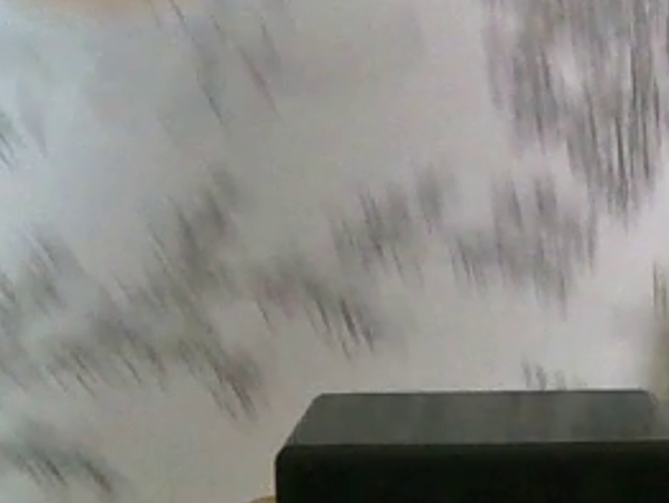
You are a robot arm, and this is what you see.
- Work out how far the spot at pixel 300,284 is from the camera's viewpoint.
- around 15cm
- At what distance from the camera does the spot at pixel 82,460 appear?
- around 15cm
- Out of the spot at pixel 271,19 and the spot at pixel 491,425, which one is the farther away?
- the spot at pixel 271,19
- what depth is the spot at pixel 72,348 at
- around 15cm
